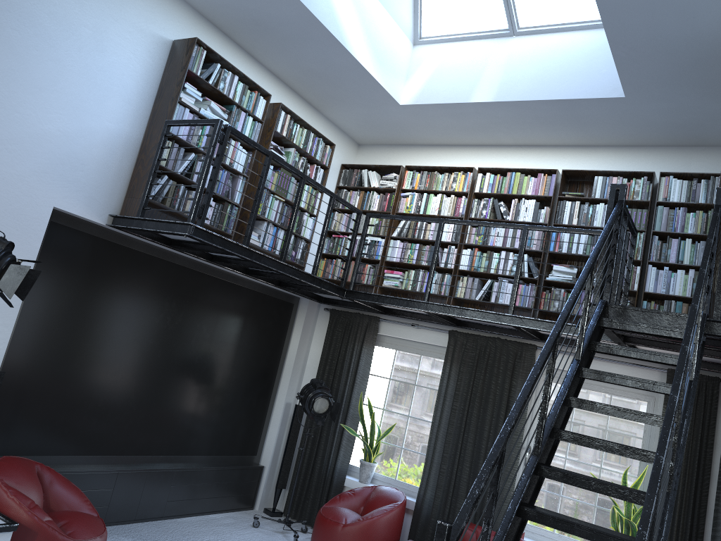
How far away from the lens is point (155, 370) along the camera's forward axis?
18.8ft

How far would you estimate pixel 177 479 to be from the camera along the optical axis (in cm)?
598

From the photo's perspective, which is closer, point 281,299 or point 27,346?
point 27,346

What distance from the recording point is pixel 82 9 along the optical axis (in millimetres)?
4694

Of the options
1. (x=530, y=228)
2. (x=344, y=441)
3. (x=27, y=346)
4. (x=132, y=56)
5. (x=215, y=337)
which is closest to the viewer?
(x=27, y=346)

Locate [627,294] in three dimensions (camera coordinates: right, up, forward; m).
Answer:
(2.12, -0.39, 4.97)

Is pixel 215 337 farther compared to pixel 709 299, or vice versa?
pixel 215 337

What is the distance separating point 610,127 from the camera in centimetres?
601

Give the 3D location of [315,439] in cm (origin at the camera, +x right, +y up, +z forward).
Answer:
(-51, -220, 707)

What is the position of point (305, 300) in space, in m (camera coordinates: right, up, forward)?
(-0.66, -0.66, 7.46)

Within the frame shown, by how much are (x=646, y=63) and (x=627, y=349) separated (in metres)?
2.47

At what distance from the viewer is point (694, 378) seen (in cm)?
319

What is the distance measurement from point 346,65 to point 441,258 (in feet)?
7.41

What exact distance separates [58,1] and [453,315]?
4058 mm

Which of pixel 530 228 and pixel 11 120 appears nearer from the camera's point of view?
pixel 11 120

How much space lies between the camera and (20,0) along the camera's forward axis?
14.2 ft

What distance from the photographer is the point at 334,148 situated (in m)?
7.08

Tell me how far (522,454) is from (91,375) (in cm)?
405

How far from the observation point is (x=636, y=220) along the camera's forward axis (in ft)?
19.1

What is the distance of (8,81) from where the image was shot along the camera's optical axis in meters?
4.29

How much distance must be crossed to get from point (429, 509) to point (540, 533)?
41.9 inches

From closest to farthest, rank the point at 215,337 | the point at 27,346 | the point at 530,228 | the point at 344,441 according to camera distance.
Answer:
the point at 27,346 → the point at 530,228 → the point at 215,337 → the point at 344,441

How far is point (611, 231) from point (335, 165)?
423 cm
